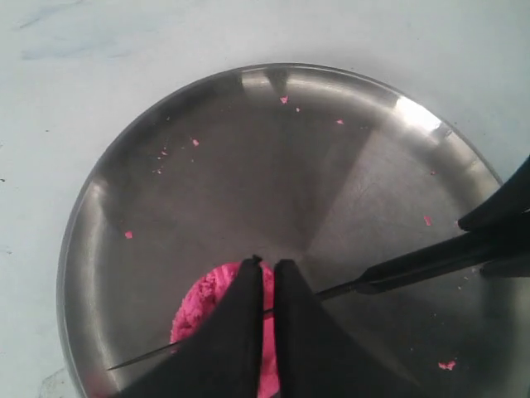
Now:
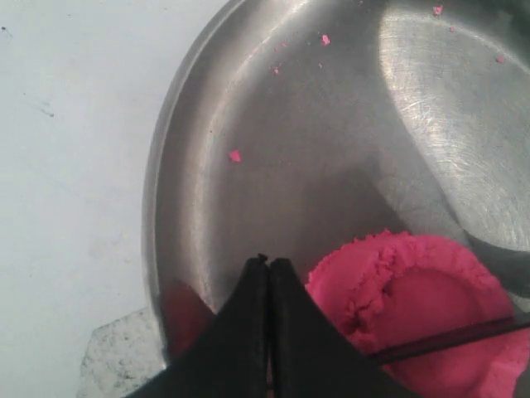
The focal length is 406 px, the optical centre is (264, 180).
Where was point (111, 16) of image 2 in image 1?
[46, 179]
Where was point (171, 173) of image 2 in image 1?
[77, 271]
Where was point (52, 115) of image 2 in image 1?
[10, 253]
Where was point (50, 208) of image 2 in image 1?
[13, 308]
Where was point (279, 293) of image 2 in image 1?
on the gripper
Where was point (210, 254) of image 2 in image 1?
[109, 318]
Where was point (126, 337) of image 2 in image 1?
[63, 381]
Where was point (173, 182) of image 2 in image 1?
[79, 276]
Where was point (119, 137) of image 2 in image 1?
[53, 254]
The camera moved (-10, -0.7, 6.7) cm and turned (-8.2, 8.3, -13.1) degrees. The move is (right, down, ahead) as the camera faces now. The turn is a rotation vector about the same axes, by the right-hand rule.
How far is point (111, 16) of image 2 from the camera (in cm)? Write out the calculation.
Match in image 1: (46, 179)
Lens distortion: small
Corrected for the turn = (46, 179) rotated by (8.2, -8.3, 13.1) degrees = (-28, 55)
Shift in x = -28 - 111 = -139 px
Pixels from centre = -28 - 264 = -292 px
Depth = (focal length · move right - pixels from centre · move ahead) / shift = (406 · (-10) - (-292) · 6.7) / (-139) = (-4060 - (-1956.4)) / (-139) = -2103.6 / (-139) = 15.1 cm
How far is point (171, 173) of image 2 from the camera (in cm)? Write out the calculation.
Match in image 1: (77, 271)
Lens distortion: small
Corrected for the turn = (77, 271) rotated by (8.2, -8.3, 13.1) degrees = (-7, 163)
Shift in x = -7 - 171 = -178 px
Pixels from centre = -7 - 264 = -271 px
Depth = (focal length · move right - pixels from centre · move ahead) / shift = (406 · (-10) - (-271) · 6.7) / (-178) = (-4060 - (-1815.7)) / (-178) = -2244.3 / (-178) = 12.6 cm
